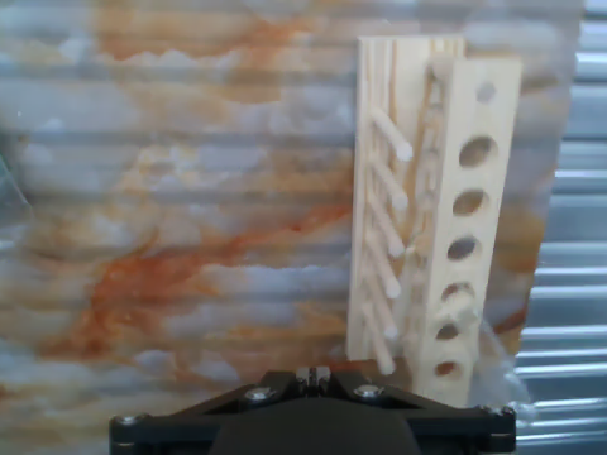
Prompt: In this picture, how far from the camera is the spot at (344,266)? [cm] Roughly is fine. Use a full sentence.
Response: The distance between the lens and the spot at (344,266) is 41 cm.

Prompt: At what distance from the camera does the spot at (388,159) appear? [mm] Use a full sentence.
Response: The estimated depth of the spot at (388,159) from the camera is 363 mm.

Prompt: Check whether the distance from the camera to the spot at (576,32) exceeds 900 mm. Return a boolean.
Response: False

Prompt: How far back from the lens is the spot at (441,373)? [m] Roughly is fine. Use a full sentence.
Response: The spot at (441,373) lies at roughly 0.37 m from the camera.

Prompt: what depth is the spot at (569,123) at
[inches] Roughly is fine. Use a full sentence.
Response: The distance between the lens and the spot at (569,123) is 15 in.

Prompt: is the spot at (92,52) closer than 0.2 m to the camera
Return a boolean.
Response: False

